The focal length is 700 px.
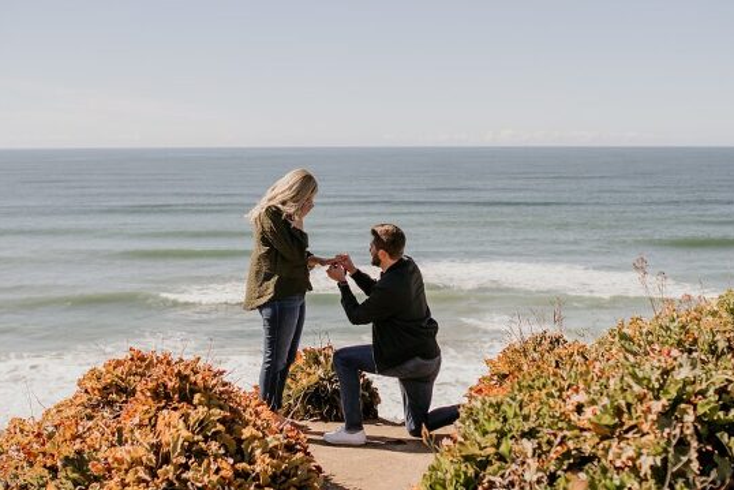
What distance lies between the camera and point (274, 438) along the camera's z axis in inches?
181

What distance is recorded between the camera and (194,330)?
57.3 ft

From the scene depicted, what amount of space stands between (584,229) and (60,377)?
29.0 meters

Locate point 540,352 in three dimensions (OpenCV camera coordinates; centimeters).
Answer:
(147, 91, 591)

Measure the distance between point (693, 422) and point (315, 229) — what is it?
3487 cm

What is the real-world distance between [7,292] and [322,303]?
975 cm

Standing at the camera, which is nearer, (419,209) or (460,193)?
(419,209)

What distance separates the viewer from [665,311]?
6.11 meters

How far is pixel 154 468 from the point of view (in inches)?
166

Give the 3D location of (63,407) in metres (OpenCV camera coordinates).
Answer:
(-2.30, 1.23, 5.28)

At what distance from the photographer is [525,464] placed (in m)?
3.56

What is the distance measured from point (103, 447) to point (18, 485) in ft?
1.75

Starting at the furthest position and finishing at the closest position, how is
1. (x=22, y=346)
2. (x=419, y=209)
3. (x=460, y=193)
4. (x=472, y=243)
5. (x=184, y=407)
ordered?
(x=460, y=193) → (x=419, y=209) → (x=472, y=243) → (x=22, y=346) → (x=184, y=407)

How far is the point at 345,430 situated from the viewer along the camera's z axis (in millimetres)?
6452

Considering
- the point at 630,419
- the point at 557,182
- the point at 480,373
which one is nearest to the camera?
the point at 630,419

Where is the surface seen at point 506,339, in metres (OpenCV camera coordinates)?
(3.16, 2.13, 15.77)

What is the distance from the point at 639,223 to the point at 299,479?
38532mm

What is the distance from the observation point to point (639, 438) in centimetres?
318

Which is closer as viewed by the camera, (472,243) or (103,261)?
(103,261)

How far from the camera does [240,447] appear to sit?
15.1 ft

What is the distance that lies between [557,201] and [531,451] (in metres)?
51.7

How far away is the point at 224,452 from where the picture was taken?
4.36 meters

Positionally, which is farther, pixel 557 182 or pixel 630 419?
pixel 557 182
